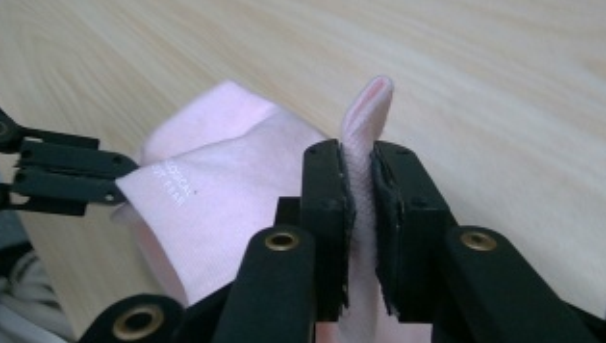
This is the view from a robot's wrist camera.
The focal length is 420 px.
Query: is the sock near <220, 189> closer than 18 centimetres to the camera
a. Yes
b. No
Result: a.
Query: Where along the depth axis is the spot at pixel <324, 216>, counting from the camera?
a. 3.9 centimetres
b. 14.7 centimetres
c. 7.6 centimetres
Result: c.
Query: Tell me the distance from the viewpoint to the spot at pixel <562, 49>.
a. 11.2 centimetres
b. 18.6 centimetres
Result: b.
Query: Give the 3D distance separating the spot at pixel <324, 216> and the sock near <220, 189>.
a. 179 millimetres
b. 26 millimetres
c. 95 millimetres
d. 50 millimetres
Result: d.
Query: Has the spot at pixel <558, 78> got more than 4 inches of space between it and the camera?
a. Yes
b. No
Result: a.
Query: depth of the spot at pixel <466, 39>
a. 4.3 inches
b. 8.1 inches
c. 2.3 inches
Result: b.
